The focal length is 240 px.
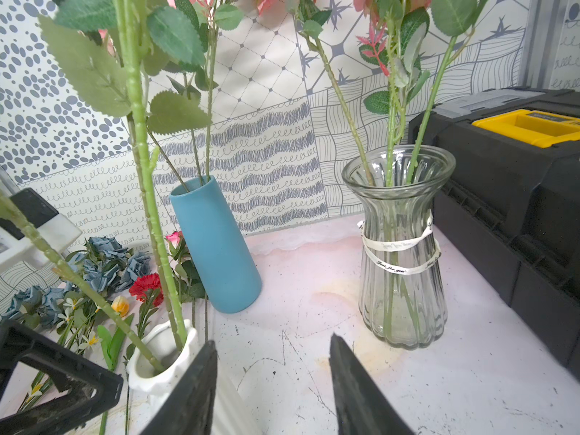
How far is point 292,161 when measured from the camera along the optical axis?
0.563m

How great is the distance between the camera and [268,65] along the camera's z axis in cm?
47.2

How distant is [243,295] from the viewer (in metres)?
0.408

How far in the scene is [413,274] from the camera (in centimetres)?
26.4

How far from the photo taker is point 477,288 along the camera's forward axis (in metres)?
0.367

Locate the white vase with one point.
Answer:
(176,376)

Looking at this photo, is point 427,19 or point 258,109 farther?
point 258,109

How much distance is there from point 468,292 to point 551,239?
5.43 inches

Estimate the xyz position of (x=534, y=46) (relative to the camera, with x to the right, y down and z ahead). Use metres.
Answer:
(0.420, -0.276, 0.451)

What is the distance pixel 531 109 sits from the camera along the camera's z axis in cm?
36.5

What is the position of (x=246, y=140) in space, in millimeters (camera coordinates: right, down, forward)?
(-100, -162, 540)

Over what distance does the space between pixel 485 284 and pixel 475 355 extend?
0.366 ft

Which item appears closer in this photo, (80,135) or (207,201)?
(207,201)

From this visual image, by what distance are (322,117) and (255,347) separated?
1.398ft

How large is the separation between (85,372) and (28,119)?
68.3 cm

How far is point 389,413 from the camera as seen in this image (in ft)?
0.209

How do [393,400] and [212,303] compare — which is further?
[212,303]

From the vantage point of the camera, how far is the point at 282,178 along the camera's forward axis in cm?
58.3
